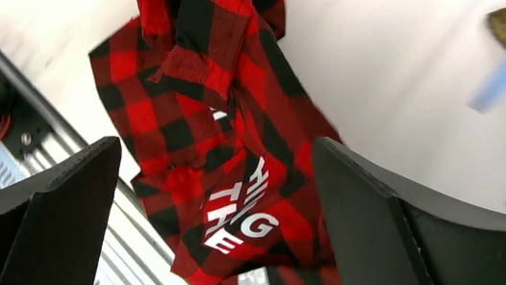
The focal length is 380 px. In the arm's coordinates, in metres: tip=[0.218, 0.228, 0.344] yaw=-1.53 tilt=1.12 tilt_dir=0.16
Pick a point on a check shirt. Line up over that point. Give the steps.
Check shirt: at (193, 162)
Spot straight below the gripper: (282, 172)
Offset right in the picture ≈ -0.111 m
Offset up in the picture ≈ 0.014 m
Picture right, in the arm's axes = (cos(yaw), sin(yaw)) = (cos(-1.53), sin(-1.53)) = (0.041, -0.999)
Picture up, in the arm's axes = (-sin(yaw), cos(yaw)) = (0.999, 0.041)
Move = offset right × picture right + offset up × picture up = -0.111 × (0.041, -0.999) + 0.014 × (0.999, 0.041) = (0.009, 0.111) m
Goal = tip + move = (0.218, 0.228) + (0.009, 0.111) = (0.227, 0.339) m
Distance to move = √(0.009² + 0.111²) = 0.111 m
Lined up already (within 0.02 m)? 0.111 ≥ 0.02, so no
